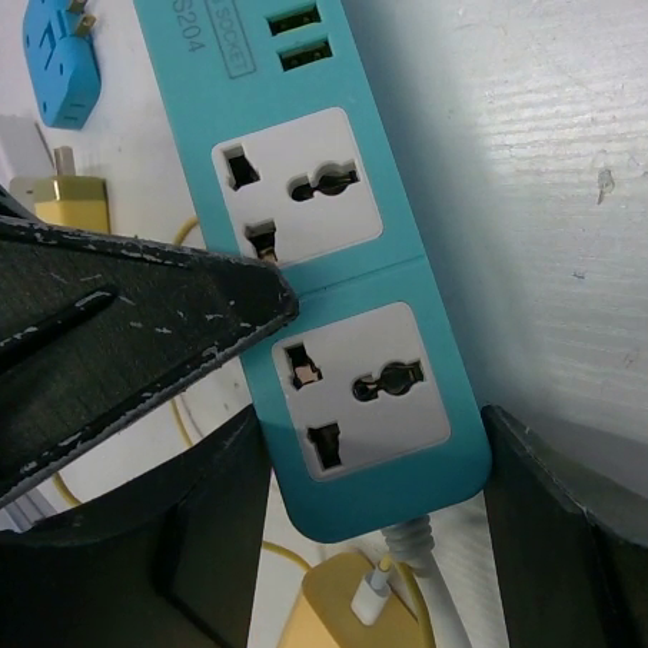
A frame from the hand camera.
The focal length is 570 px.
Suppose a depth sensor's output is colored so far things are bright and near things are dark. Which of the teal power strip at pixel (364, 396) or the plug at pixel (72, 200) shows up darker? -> the teal power strip
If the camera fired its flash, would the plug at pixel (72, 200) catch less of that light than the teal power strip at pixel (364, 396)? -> yes
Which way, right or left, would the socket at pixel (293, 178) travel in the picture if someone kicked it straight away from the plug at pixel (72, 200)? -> right
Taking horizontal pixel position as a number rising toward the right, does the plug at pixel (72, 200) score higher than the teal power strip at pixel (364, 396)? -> no
